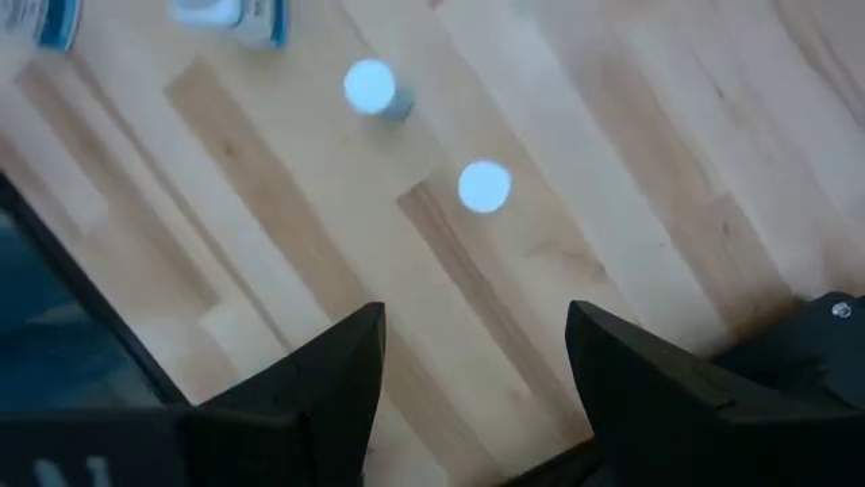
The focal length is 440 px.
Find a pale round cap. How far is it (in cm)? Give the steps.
Location: (484, 180)
Opposite edges: (458, 187), (510, 187)
Size in pixels = 510 - 458 = 52 px
Physical size ≈ 2.6 cm
Distance = focal length · physical size / size in pixels = 440 · 2.6 / 52 = 22.0 cm
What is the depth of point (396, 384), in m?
0.318
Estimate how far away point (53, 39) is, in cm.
28.5
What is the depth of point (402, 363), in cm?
31.4
